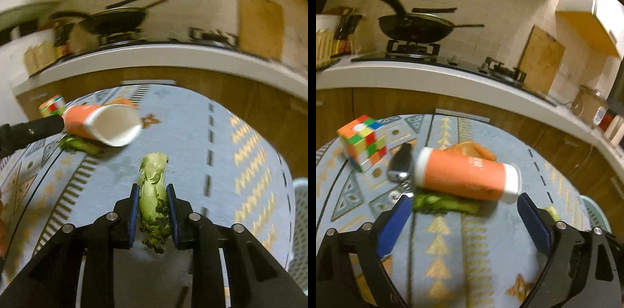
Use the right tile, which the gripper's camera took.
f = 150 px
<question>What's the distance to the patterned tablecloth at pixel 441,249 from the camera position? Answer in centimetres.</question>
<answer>13.5 centimeters</answer>
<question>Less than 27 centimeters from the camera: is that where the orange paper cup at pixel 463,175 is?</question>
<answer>yes</answer>
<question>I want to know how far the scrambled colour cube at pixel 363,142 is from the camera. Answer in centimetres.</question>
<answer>15.1 centimeters</answer>
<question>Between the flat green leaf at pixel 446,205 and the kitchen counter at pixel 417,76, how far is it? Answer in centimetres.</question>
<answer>26.2 centimeters</answer>
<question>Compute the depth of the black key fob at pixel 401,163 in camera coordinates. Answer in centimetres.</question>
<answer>19.0 centimeters</answer>
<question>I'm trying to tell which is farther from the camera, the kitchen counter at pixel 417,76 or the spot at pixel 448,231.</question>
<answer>the kitchen counter at pixel 417,76</answer>
